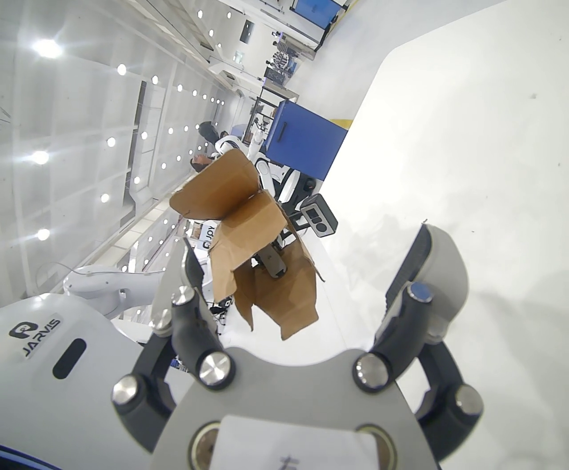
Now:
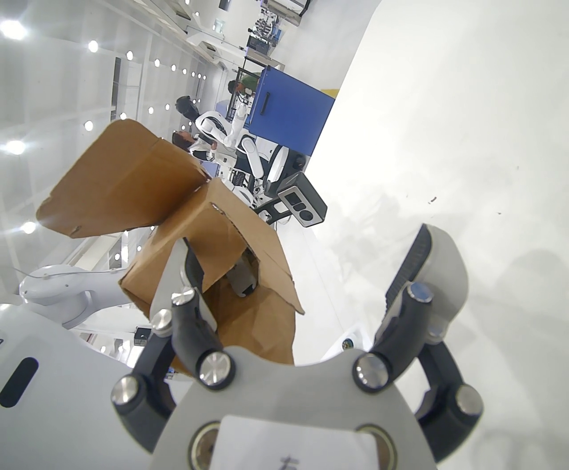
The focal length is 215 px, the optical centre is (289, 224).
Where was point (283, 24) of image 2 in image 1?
[299, 58]
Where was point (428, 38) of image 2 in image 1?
[425, 90]
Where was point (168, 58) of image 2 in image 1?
[190, 84]
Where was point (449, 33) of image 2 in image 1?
[442, 87]
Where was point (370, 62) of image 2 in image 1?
[378, 104]
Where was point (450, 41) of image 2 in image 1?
[442, 94]
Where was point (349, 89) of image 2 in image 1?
[358, 125]
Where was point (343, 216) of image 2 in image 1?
[352, 232]
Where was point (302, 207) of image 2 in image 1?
[318, 220]
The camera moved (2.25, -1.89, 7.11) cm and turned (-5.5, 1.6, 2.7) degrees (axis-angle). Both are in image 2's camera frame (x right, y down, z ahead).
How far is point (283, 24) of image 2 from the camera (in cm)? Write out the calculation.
Same point in image 1: (299, 58)
Lens distortion: too large to triangulate
Estimated depth ≈ 475.5 cm
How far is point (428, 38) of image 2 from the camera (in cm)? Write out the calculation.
Same point in image 1: (425, 90)
Lens distortion: too large to triangulate
Estimated depth ≈ 34.7 cm
